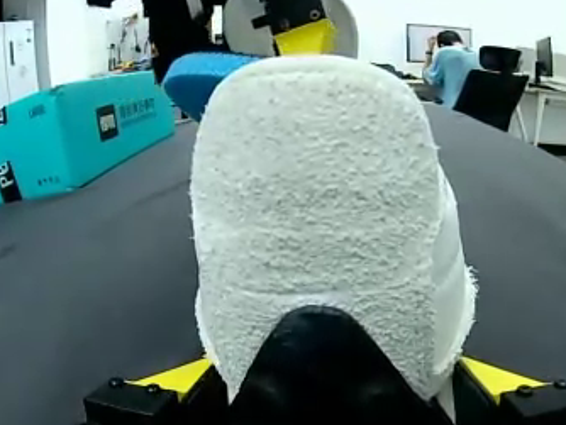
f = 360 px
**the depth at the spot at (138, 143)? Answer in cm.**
Roughly 65.1 cm.

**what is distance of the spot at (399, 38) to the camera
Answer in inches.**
The depth is 110.6 in.

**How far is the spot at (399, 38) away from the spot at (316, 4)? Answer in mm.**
It's about 3228 mm.

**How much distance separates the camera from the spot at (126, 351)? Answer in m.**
It's roughly 0.159 m from the lens.

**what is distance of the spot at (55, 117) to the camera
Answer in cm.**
42.1 cm or so.

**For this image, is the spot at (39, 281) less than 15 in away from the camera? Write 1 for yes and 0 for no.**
1

